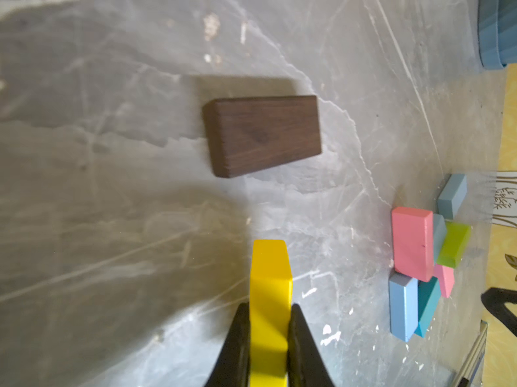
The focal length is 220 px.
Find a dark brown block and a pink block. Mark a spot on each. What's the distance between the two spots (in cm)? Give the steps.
Dark brown block: at (261, 132), depth ≈ 9.7 cm
Pink block: at (413, 247), depth ≈ 20.0 cm
Difference in the image plane ≈ 15.4 cm
Depth difference = 20.0 − 9.7 = 10.3 cm
Distance = √(difference in the image plane² + depth difference²) = √(15.4² + 10.3²) = 18.5 cm
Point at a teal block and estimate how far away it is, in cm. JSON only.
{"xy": [428, 288], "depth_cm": 25.6}
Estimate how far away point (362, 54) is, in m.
0.161
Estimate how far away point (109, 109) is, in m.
0.076
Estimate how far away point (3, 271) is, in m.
0.065
